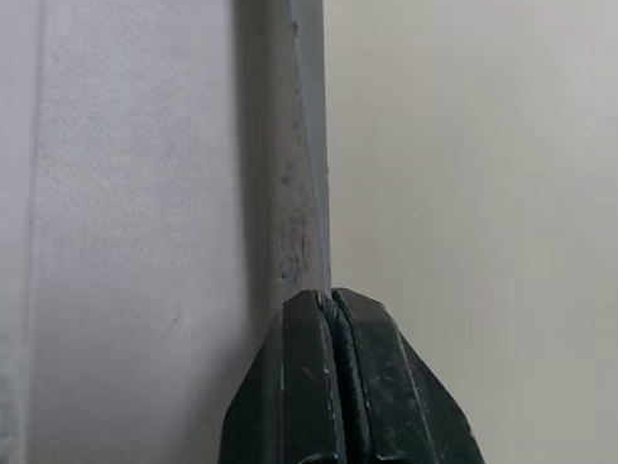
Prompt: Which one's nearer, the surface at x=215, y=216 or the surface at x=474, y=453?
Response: the surface at x=474, y=453

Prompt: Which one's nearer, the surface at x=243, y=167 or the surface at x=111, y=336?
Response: the surface at x=111, y=336

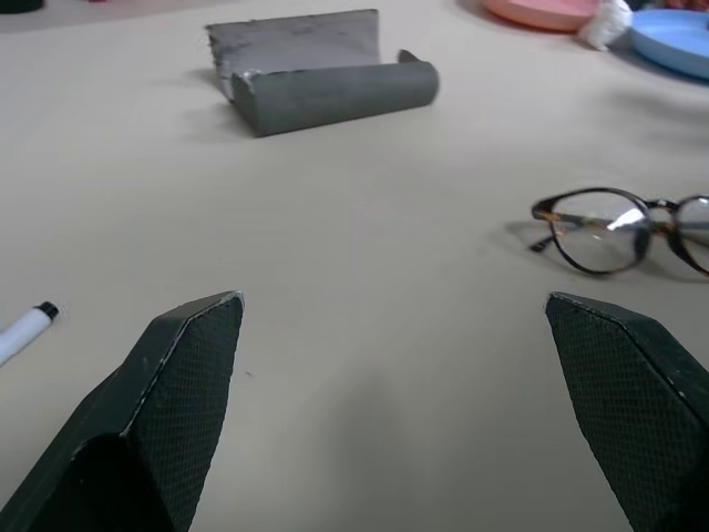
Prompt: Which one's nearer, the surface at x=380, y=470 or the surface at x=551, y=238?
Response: the surface at x=380, y=470

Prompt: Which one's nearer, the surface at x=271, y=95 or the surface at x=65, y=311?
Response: the surface at x=65, y=311

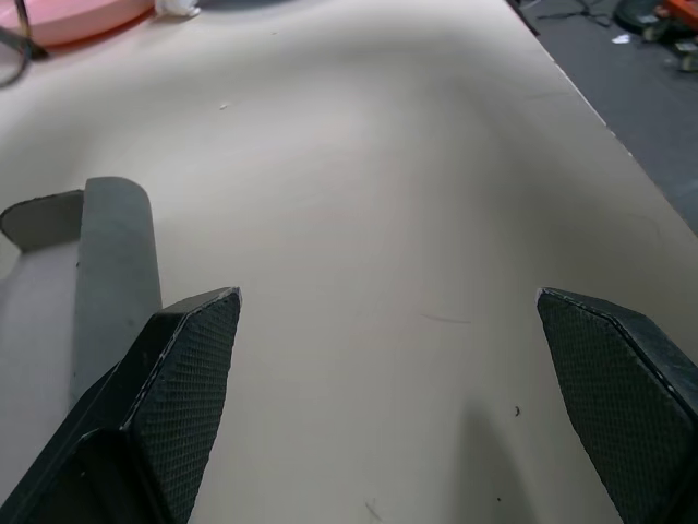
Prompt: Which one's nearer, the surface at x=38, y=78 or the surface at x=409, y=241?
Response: the surface at x=409, y=241

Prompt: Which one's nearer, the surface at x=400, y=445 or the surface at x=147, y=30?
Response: the surface at x=400, y=445

